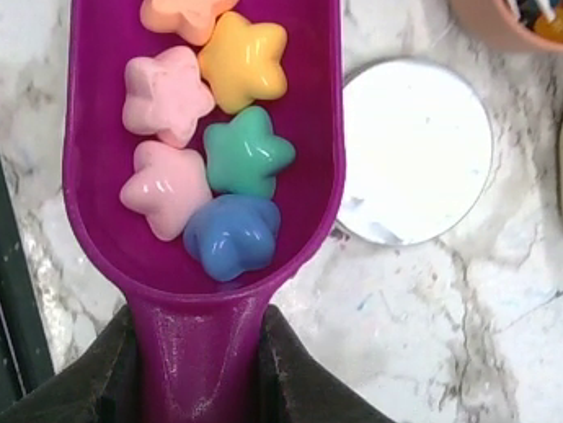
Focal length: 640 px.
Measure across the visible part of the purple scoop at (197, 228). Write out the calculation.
Real size ≈ 4.9 cm
Edge pixels: (74, 228), (328, 228)
Size in pixels = 328 - 74 = 254 px
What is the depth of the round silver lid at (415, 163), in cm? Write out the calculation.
Real size ≈ 8.1 cm
Edge pixels: (412, 243), (421, 60)
Size in pixels = √((421 - 412)² + (243 - 60)²) = 183 px
Distance from the camera = focal length · real size / size in pixels = 640 · 8.1 / 183 = 28.3 cm
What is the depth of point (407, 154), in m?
0.283
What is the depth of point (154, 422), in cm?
11.5
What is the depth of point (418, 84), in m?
0.276
